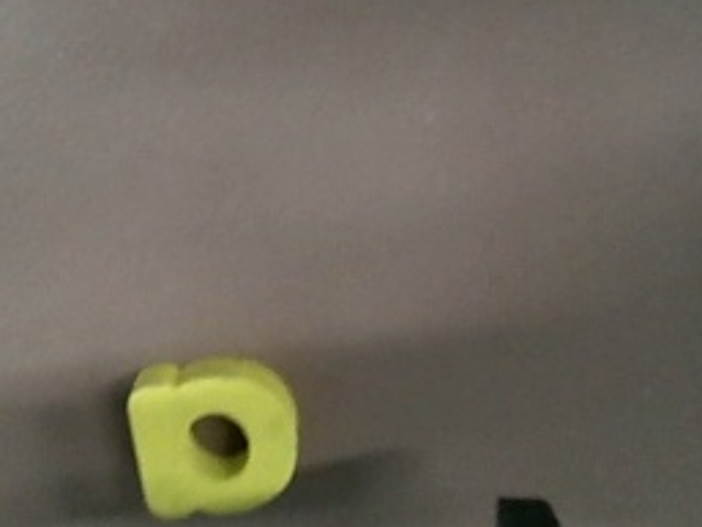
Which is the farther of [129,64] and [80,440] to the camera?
[80,440]

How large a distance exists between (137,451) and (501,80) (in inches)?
3.18

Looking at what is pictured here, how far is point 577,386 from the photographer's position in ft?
0.576

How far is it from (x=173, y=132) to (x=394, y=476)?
0.069 metres

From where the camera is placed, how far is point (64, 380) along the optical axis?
171 mm

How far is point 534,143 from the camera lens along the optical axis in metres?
0.160

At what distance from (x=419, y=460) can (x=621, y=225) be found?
0.051 m

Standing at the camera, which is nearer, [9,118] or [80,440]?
[9,118]

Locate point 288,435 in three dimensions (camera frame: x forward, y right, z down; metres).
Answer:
(0.170, -0.010, 0.027)

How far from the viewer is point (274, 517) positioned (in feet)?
0.599

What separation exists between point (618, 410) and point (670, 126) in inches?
1.88

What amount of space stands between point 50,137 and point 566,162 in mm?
78

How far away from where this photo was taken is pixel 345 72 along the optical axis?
0.154 metres

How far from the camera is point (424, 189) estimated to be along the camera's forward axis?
162mm

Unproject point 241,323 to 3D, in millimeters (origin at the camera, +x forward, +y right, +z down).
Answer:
(169, -17, 9)

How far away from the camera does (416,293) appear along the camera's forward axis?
16.8cm

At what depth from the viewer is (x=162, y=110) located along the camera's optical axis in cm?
15.5

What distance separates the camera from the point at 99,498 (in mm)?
180

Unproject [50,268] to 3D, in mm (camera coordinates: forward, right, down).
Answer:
(164, -47, 1)

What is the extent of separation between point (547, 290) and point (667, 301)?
0.063ft
